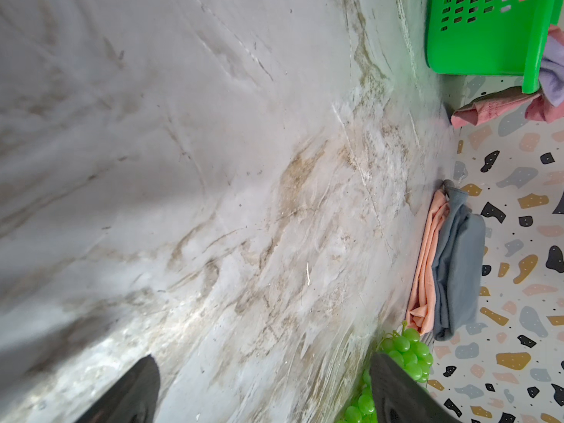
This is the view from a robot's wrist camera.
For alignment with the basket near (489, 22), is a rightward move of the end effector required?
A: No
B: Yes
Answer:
B
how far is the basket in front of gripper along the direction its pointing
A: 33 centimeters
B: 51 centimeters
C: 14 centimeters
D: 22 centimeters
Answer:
D
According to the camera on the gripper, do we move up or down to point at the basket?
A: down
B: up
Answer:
B
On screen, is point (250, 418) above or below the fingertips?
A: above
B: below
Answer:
B
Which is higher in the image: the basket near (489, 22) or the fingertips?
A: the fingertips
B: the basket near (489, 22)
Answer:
B
